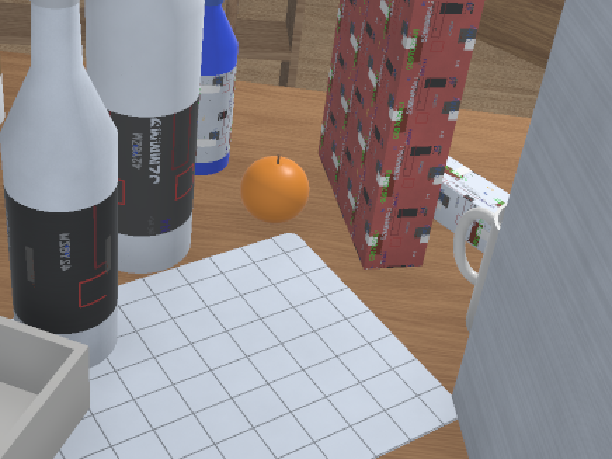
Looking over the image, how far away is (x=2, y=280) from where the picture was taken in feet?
2.655

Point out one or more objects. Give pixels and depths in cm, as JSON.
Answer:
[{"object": "box", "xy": [400, 58], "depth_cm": 75.1}, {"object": "bottle", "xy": [149, 80], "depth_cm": 72.3}]

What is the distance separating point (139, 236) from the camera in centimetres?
81.0

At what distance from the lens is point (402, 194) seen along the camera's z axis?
82.7 centimetres

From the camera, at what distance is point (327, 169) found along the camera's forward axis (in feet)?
3.207

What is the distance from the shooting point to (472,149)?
1055mm

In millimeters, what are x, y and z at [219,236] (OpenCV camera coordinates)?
(-78, 6, 887)

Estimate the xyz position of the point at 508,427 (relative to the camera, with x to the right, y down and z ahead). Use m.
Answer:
(0.131, 0.127, 0.635)

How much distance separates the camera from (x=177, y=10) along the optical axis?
2.303 feet

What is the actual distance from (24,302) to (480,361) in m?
0.326

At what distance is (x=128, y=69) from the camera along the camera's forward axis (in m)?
0.716

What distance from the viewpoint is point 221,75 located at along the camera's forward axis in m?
0.897
